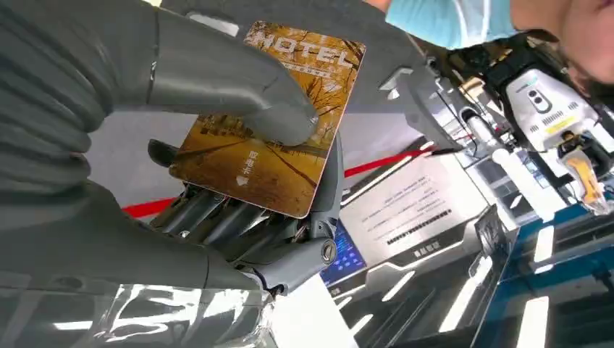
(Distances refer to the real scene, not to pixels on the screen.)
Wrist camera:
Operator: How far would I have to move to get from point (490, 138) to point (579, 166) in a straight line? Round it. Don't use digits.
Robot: Forty-five centimetres.
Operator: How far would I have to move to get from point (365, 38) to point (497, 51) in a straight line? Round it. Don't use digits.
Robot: One hundred three centimetres.
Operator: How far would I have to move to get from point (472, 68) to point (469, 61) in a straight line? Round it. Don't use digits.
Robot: Five centimetres.
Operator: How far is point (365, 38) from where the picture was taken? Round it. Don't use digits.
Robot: Two hundred forty-four centimetres.
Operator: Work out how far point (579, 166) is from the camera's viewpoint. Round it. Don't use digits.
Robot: One hundred forty-four centimetres.
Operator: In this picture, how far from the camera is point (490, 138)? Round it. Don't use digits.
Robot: One hundred eighty-one centimetres.
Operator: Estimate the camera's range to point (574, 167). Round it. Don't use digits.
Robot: One hundred forty-six centimetres.
